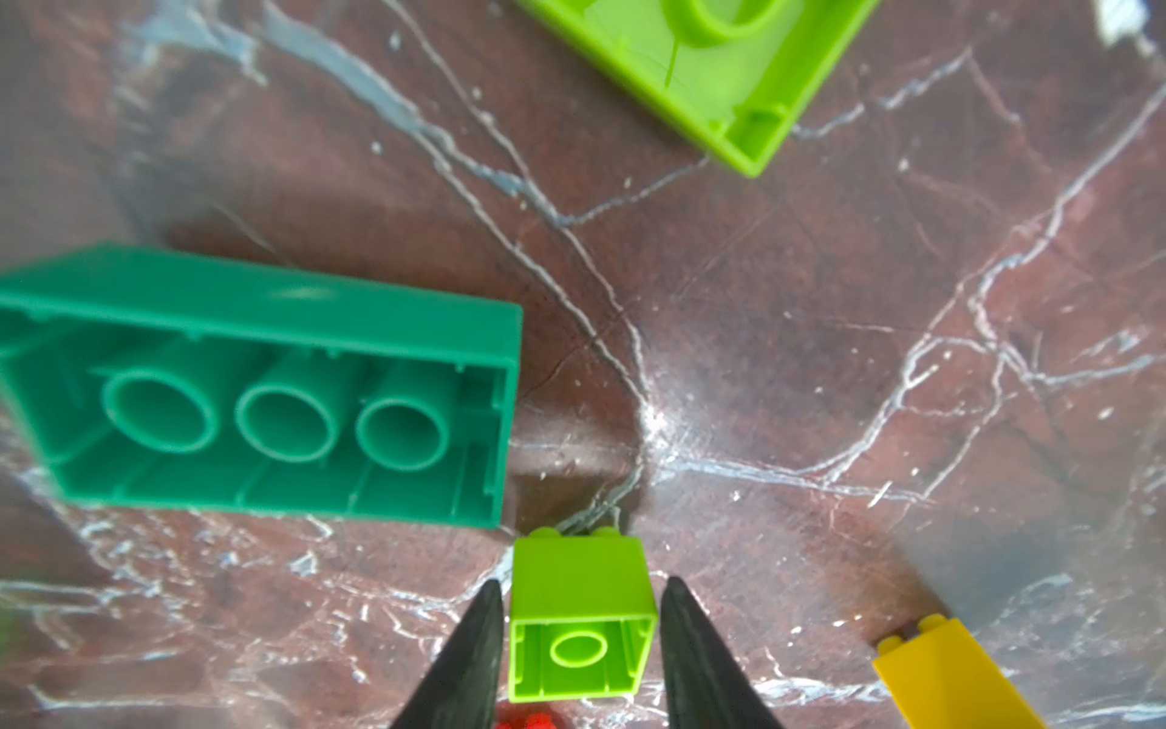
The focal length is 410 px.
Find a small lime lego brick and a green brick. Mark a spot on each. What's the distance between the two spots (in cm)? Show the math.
Small lime lego brick: at (585, 618), depth ≈ 8.2 cm
Green brick: at (208, 383), depth ≈ 5.6 cm
Gap across the image ≈ 6.9 cm
Depth gap = 8.2 - 5.6 = 2.6 cm
Straight-line distance = sqrt(gap across the image^2 + depth gap^2) = sqrt(6.9^2 + 2.6^2) = 7.4 cm
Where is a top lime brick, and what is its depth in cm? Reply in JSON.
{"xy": [730, 64], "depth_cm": 6.0}
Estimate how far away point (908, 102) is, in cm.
6.7
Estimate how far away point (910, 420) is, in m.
0.100
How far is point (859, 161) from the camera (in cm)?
7.1
